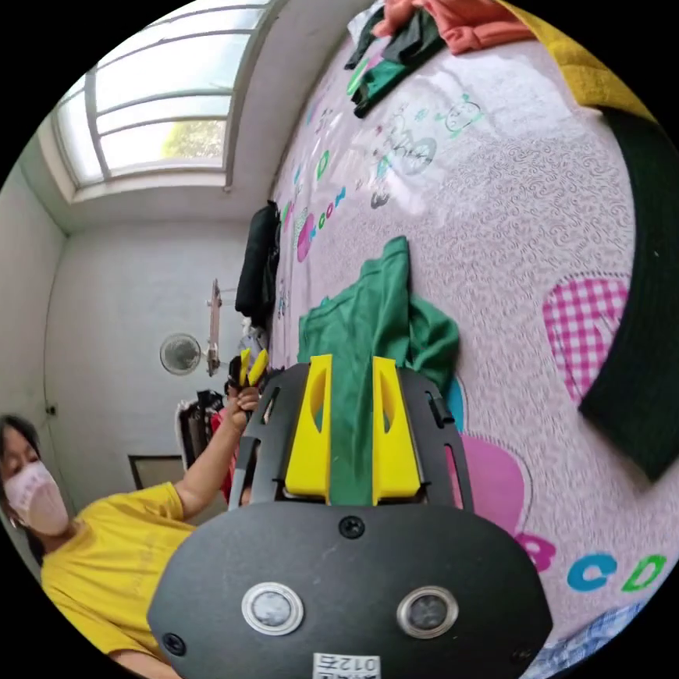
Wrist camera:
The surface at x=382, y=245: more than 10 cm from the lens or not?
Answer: yep
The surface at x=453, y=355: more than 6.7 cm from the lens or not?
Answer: yep
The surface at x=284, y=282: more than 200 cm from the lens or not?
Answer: nope
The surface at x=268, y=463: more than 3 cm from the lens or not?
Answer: yep
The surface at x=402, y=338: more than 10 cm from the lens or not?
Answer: yep
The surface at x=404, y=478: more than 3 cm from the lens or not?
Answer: yep
